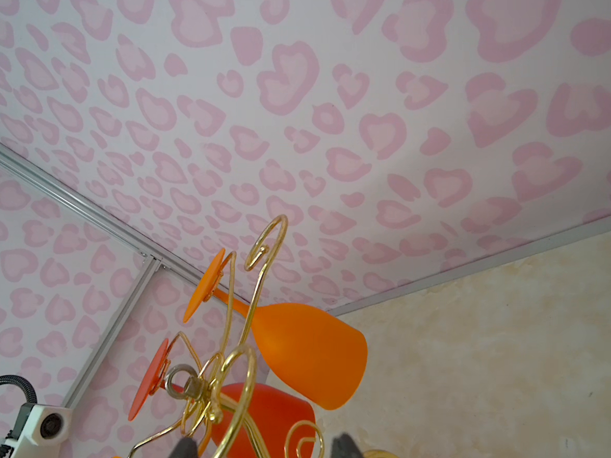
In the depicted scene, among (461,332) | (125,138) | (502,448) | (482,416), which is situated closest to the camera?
(502,448)

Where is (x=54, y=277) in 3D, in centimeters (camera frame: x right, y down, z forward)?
(-58.2, 10.6, 73.4)

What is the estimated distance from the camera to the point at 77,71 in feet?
1.78

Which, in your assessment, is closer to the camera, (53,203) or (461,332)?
(461,332)

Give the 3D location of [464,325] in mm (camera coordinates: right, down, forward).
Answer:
(213, 125, 502)

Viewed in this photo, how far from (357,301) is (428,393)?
269 mm

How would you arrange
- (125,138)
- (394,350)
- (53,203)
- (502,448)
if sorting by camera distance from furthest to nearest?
(53,203)
(125,138)
(394,350)
(502,448)

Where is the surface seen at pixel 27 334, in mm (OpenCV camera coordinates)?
(-603, 213, 669)

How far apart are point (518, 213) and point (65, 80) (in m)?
0.72

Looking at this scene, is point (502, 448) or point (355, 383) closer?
point (355, 383)

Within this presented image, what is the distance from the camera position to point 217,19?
42.6cm

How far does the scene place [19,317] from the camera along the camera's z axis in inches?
26.46

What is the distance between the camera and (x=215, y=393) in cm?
21.9

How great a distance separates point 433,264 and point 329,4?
1.323 feet

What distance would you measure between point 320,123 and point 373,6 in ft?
0.47

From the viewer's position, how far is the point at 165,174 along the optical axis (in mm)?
661

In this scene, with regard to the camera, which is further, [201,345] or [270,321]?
[201,345]

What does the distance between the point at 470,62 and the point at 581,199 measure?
0.21m

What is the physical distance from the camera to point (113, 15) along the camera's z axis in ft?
1.51

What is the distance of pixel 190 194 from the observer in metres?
0.68

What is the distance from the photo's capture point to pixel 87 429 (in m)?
0.67

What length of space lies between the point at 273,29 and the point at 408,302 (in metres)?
0.44

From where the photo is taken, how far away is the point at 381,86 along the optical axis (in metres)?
0.43
